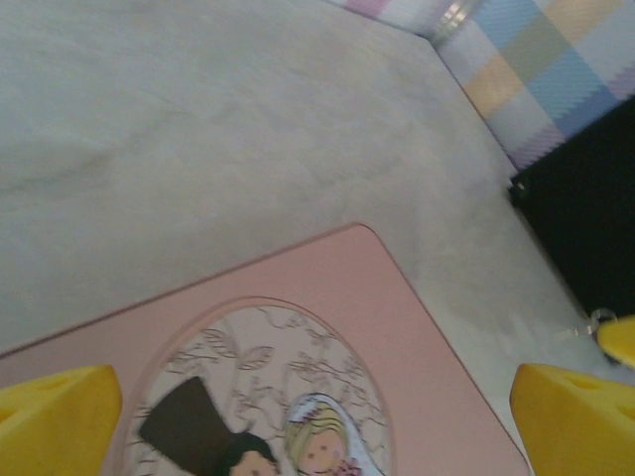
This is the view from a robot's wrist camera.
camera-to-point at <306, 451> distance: 156 mm
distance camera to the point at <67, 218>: 237 mm
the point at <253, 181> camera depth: 334 mm
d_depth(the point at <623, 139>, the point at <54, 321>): 261 mm
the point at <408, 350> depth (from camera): 213 mm
